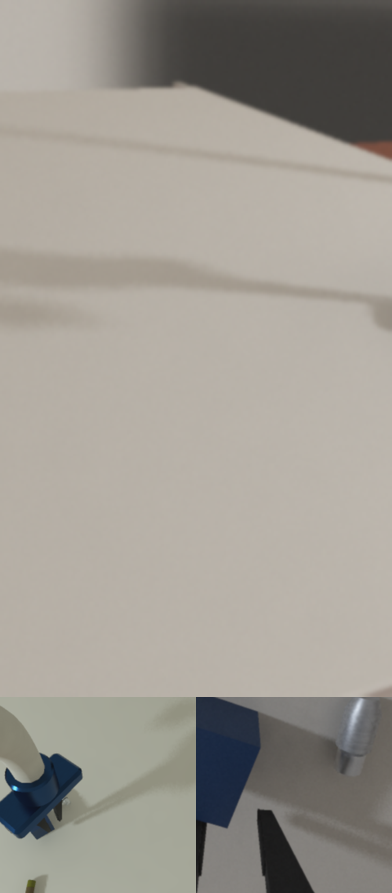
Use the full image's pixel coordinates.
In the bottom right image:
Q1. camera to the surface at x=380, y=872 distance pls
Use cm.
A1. 23 centimeters.

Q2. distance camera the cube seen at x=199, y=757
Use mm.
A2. 137 millimeters.

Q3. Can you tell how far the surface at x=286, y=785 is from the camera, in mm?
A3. 195 millimeters.

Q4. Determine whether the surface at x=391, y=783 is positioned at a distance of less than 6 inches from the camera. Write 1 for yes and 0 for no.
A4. 0

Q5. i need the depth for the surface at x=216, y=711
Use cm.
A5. 15 centimeters.

